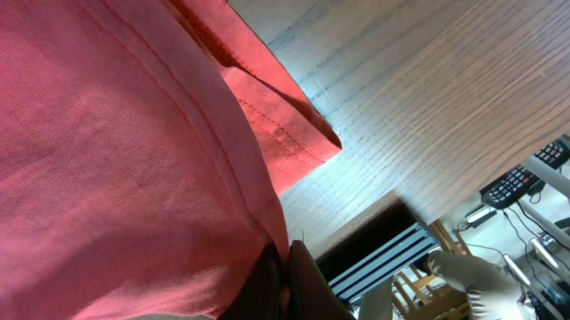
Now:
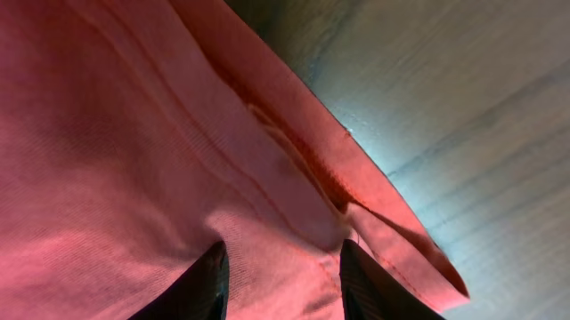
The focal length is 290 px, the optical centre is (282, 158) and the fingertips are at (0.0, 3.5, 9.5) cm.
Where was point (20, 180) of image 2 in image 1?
out of view
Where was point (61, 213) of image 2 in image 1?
out of view
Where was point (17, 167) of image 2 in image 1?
out of view
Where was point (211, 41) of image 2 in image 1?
out of view
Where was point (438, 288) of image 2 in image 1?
[316, 141]
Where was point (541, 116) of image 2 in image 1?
out of view
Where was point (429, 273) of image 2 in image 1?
[309, 129]
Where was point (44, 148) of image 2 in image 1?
out of view
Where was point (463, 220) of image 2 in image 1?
[337, 90]
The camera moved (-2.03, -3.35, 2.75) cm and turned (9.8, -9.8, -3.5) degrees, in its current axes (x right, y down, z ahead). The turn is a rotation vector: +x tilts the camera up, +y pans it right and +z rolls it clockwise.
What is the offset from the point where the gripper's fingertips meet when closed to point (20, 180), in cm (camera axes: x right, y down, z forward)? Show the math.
In image 1: out of view, so can't triangulate
Depth ≈ 8.4 cm
Right of the camera = (x - centre x) * depth / focal length = (20 - 282) * 8.4 / 290 = -7.6 cm
Down from the camera = (y - centre y) * depth / focal length = (180 - 158) * 8.4 / 290 = 0.6 cm
From the fingertips = (right, down, depth) - fingertips = (-7.6, 0.6, 8.4) - (0.0, 3.5, 9.5) = (-7.6, -2.9, -1.1) cm
Would the fingertips close on that exact spot? no
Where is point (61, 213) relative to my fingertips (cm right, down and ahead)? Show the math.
In image 1: out of view, so can't triangulate
Depth ≈ 9.1 cm
Right of the camera = (x - centre x) * depth / focal length = (61 - 282) * 9.1 / 290 = -6.9 cm
Down from the camera = (y - centre y) * depth / focal length = (213 - 158) * 9.1 / 290 = 1.7 cm
From the fingertips = (right, down, depth) - fingertips = (-6.9, 1.7, 9.1) - (0.0, 3.5, 9.5) = (-6.9, -1.8, -0.4) cm
Would the fingertips close on that exact spot? no
